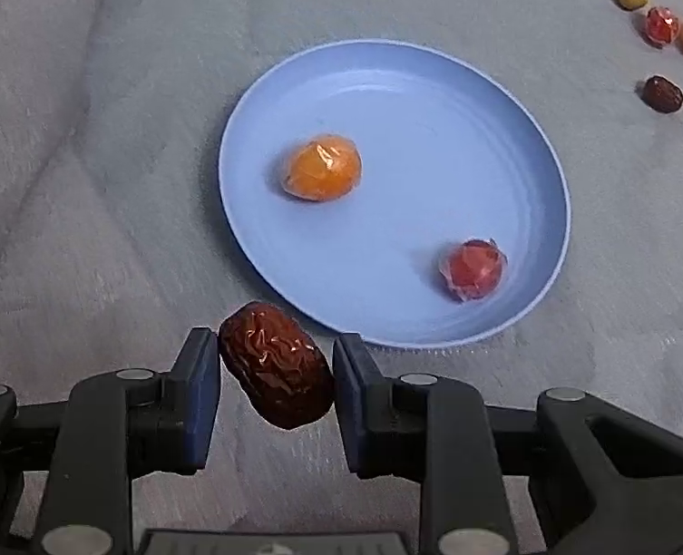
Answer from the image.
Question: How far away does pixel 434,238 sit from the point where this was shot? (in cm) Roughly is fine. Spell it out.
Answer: thirty-seven centimetres

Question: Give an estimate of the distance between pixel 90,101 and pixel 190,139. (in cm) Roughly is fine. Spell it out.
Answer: seven centimetres

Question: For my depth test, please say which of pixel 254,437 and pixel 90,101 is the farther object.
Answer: pixel 90,101

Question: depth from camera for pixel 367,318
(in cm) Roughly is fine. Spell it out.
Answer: thirty-four centimetres

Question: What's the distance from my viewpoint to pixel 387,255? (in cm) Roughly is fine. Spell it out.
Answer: thirty-six centimetres

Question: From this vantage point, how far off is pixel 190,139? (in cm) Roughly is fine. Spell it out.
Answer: thirty-seven centimetres

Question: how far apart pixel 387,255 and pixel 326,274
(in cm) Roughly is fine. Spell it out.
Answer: four centimetres

